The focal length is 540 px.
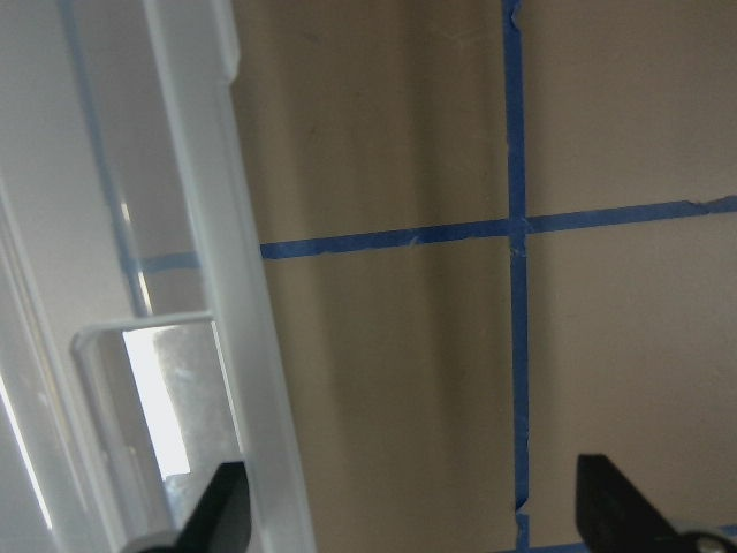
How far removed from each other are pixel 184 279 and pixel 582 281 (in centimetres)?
24.1

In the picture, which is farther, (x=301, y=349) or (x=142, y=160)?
(x=301, y=349)

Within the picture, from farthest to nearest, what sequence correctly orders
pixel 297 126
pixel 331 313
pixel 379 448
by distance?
pixel 379 448
pixel 331 313
pixel 297 126

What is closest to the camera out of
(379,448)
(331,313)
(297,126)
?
(297,126)

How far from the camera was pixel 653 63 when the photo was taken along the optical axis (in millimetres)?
296

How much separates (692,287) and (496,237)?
129mm

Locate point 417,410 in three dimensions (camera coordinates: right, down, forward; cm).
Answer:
(3.1, 8.6, 34.8)

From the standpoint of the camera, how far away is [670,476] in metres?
0.369

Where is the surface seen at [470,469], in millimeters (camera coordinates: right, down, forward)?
(68, 129, 361)

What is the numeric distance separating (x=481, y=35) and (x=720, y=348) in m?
0.248

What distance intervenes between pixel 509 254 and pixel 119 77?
0.241 meters

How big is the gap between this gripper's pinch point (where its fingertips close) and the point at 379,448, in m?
0.202

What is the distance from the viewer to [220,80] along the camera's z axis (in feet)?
0.953

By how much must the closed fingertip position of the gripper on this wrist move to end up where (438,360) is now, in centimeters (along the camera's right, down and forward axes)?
(3.1, -0.6, 17.9)

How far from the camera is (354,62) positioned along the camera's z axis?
291mm

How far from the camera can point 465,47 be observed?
291mm

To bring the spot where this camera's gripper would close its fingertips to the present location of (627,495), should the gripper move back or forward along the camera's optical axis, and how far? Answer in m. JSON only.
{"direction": "back", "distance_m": 0.040}

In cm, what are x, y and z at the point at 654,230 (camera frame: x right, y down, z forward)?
(17.2, -2.9, 32.2)

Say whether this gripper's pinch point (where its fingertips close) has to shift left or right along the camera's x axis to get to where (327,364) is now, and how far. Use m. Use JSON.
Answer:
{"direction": "left", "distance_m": 0.039}

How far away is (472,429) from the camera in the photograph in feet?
1.159

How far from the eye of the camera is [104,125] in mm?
294

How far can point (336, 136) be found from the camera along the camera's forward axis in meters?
0.301

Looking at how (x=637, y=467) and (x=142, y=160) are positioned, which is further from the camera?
(x=637, y=467)

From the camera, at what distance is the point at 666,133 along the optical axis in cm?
30.7

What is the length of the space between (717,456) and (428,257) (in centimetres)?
24.9

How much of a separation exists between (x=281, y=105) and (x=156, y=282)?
0.420ft

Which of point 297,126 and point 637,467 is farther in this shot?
point 637,467
